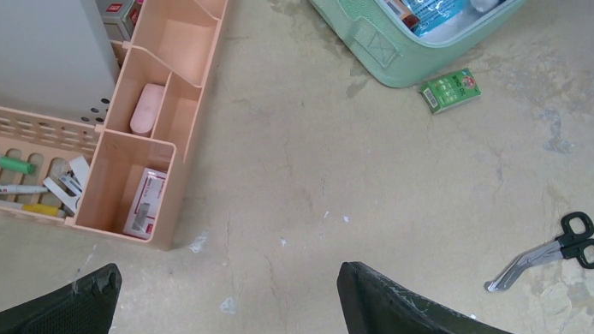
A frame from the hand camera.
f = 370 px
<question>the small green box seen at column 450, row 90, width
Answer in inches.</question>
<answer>I'd say 1.4 in.</answer>
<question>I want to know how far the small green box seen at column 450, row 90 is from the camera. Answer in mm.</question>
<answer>Depth: 405 mm.</answer>
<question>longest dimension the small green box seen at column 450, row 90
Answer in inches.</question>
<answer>2.3 in or so.</answer>
